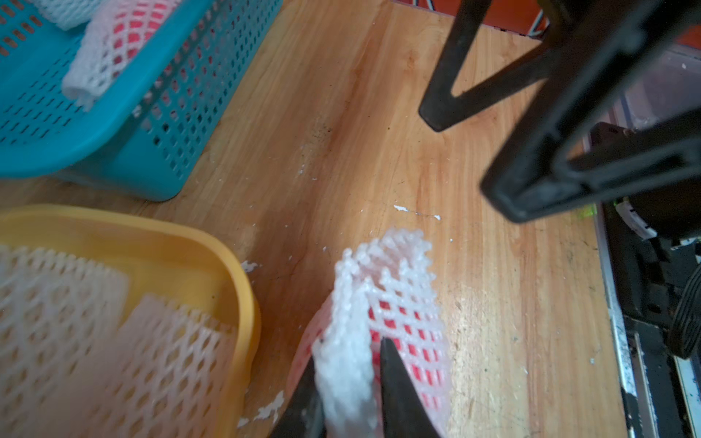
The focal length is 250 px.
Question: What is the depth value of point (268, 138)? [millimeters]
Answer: Maybe 235 mm.

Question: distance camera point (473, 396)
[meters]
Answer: 0.167 m from the camera.

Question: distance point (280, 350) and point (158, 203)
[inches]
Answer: Roughly 5.9 in.

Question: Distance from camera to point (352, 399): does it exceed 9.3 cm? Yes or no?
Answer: No.

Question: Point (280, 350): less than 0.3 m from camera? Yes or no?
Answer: Yes.

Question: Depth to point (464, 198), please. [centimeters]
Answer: I'd say 22.8 cm.

